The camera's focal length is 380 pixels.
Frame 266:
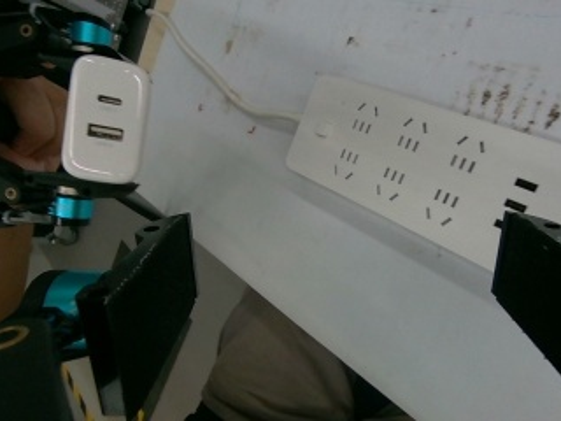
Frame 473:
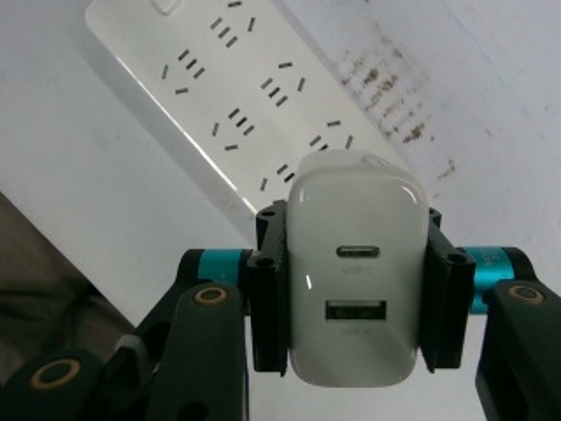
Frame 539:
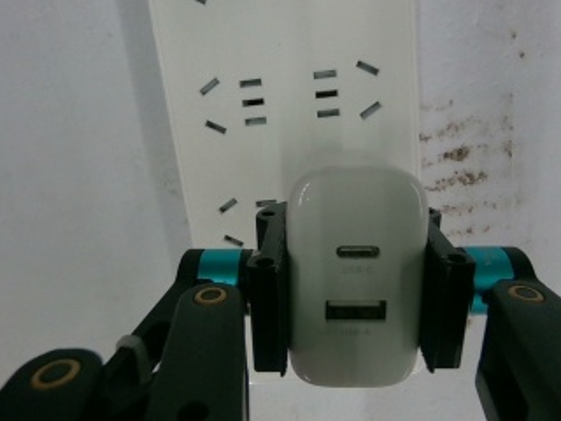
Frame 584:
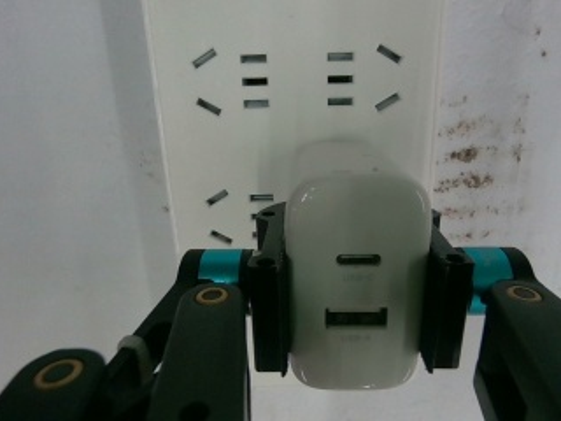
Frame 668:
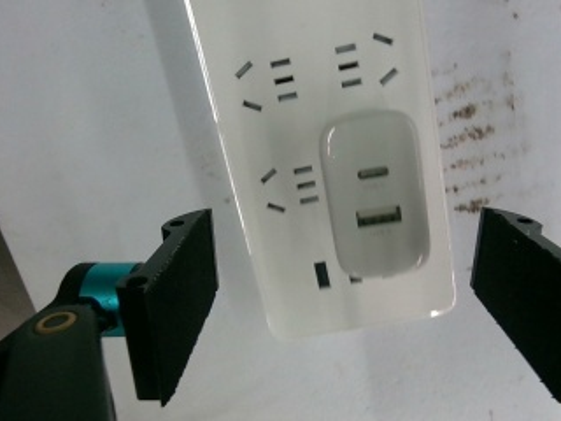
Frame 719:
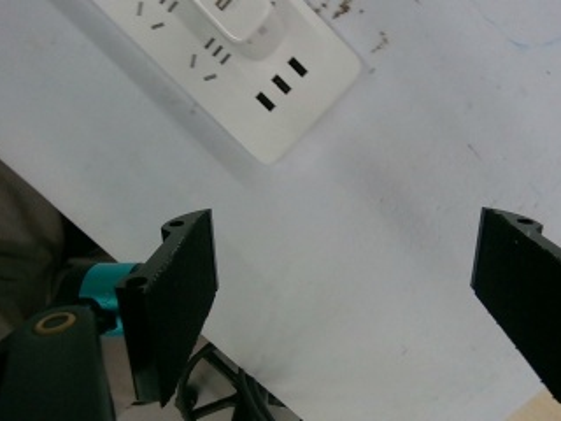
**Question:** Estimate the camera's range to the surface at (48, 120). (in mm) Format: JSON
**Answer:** {"result_mm": 273}

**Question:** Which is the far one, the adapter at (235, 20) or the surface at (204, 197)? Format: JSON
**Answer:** {"result": "surface at (204, 197)"}

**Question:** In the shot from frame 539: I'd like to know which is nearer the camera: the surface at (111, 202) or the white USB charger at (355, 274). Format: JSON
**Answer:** {"result": "white USB charger at (355, 274)"}

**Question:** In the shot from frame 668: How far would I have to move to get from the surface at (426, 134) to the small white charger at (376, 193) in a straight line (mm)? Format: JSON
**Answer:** {"result_mm": 31}

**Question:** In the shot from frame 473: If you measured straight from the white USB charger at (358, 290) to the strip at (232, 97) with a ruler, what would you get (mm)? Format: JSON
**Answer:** {"result_mm": 161}

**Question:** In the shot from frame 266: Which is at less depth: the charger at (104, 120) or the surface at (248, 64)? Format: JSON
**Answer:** {"result": "charger at (104, 120)"}

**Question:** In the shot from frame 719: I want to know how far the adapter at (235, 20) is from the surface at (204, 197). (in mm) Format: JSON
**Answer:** {"result_mm": 118}

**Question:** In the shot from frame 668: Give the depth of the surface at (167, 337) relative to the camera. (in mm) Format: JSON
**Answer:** {"result_mm": 75}

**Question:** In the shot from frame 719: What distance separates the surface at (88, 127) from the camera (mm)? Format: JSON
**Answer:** {"result_mm": 272}

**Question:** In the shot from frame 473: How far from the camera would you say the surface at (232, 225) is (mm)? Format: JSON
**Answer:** {"result_mm": 263}

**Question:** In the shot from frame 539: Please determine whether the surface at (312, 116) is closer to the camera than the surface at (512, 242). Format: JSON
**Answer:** {"result": true}

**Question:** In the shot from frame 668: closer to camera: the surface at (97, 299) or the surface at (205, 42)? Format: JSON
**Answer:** {"result": "surface at (97, 299)"}

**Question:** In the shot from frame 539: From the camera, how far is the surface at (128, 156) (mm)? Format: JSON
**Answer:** {"result_mm": 171}

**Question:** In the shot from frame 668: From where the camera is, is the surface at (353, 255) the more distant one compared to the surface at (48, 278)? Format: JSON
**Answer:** {"result": false}

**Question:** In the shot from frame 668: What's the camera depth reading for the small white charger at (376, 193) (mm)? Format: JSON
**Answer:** {"result_mm": 154}

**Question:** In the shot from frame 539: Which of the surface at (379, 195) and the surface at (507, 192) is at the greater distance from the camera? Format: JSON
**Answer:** {"result": "surface at (507, 192)"}

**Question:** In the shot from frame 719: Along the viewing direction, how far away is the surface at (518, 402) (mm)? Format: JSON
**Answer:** {"result_mm": 285}

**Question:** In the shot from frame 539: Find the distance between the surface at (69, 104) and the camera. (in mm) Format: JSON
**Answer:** {"result_mm": 169}

